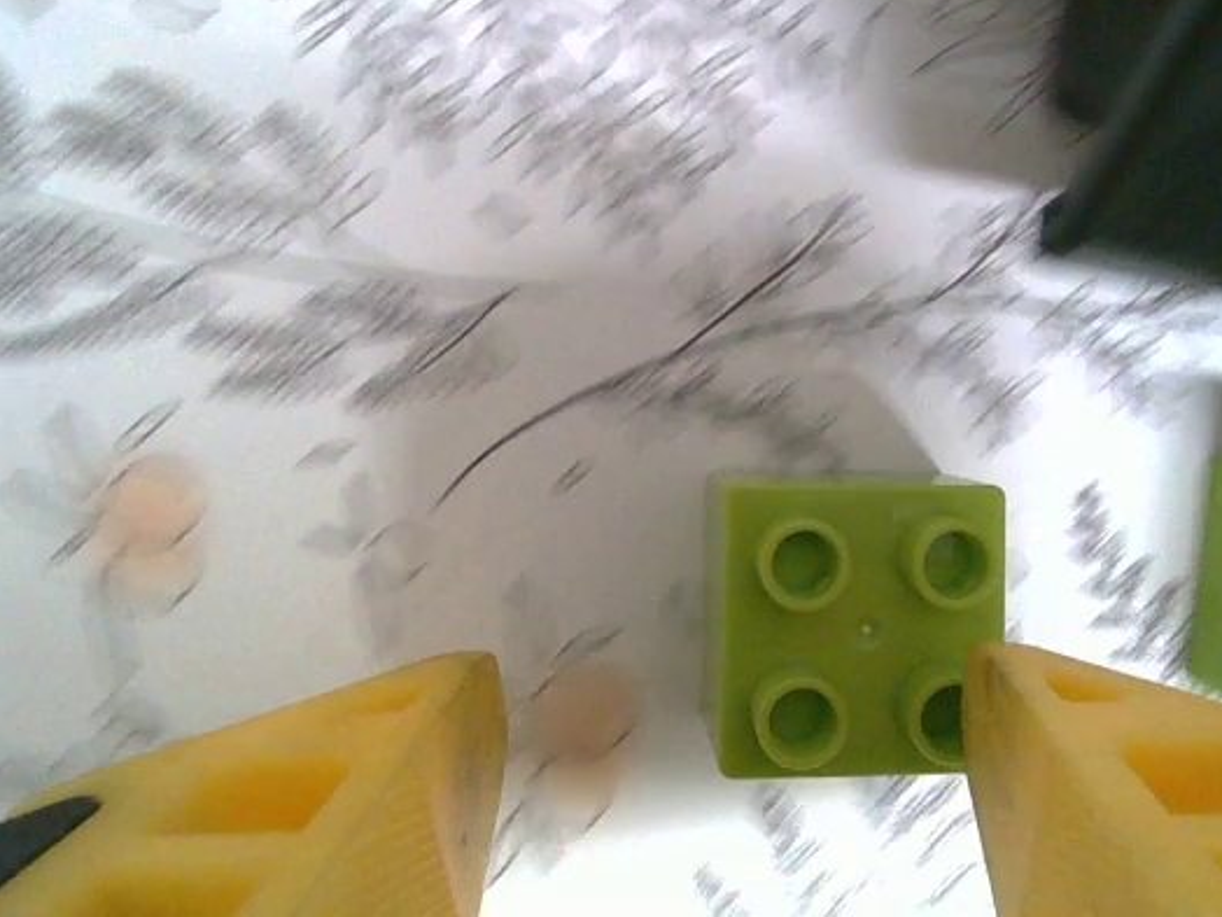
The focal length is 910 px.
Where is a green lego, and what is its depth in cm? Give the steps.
Location: (854, 619)
Endpoints: (858, 477), (858, 775)
Size in the image = 775 - 477 = 298 px
True size ≈ 3.2 cm
Distance = focal length * true size / size in the image = 910 * 3.2 / 298 = 9.8 cm
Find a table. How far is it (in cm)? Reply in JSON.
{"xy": [243, 80], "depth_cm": 11.2}
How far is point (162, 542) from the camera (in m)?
0.108
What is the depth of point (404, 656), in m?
0.111
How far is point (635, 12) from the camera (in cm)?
11.8
